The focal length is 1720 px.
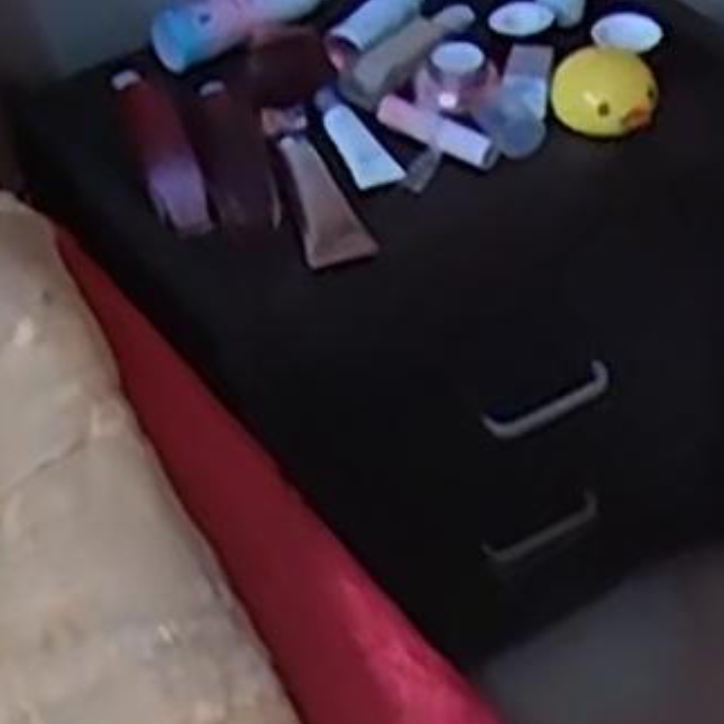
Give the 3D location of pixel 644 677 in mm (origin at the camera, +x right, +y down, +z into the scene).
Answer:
(226, 251, 1401)

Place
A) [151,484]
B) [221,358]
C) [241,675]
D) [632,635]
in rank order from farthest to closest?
[632,635]
[221,358]
[151,484]
[241,675]

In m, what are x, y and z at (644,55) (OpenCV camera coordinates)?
(0.199, -0.216, 1.200)

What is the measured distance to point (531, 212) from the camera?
1.147 metres

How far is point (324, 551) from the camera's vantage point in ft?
2.764

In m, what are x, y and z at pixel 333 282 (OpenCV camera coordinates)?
(-0.018, -0.050, 1.072)

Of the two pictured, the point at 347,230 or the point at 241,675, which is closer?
the point at 241,675

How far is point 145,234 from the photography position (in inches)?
48.09

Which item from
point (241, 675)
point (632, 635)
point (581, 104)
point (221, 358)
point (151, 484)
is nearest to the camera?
point (241, 675)

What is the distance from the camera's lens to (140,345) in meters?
0.875

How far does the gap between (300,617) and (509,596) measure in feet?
1.781

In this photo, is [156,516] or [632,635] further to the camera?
[632,635]

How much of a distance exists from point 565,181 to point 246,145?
0.218 metres

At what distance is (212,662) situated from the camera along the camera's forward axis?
0.728 metres

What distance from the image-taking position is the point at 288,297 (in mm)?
1057

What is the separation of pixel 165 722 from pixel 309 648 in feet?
0.322

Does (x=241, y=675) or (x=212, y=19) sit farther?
(x=212, y=19)

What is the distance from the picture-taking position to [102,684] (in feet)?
2.378

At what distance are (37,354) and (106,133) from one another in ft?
1.356

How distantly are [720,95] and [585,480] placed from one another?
0.297m

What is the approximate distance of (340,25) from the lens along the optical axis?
48.41 inches

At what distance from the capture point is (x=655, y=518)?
135.8 centimetres

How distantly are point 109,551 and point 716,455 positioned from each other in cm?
70.8
